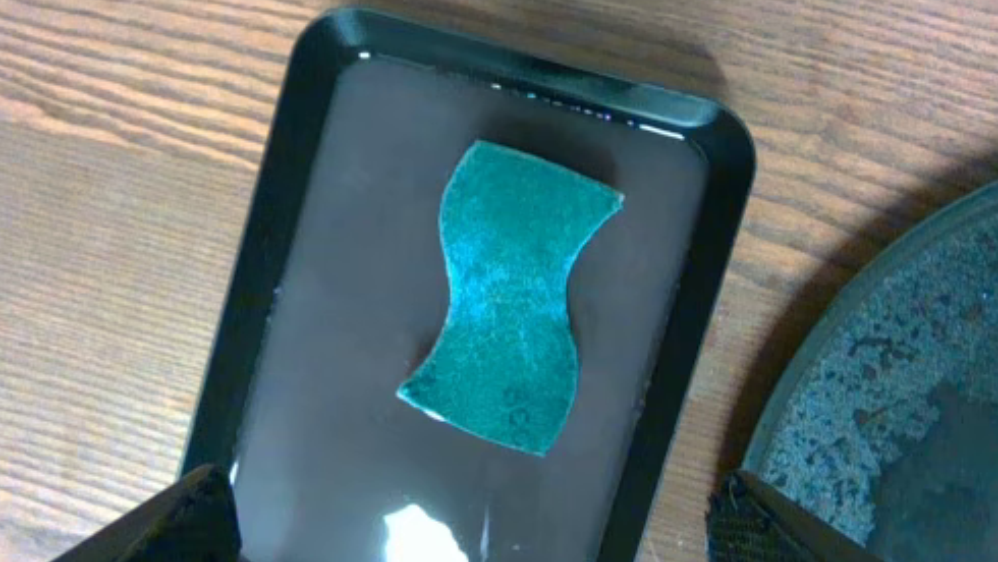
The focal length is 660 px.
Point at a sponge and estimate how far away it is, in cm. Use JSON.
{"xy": [524, 210], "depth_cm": 26.4}
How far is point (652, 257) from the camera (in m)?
0.29
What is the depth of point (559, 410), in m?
0.27
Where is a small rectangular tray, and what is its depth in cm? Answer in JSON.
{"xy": [402, 88], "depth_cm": 29.8}
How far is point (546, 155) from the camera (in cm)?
29.3
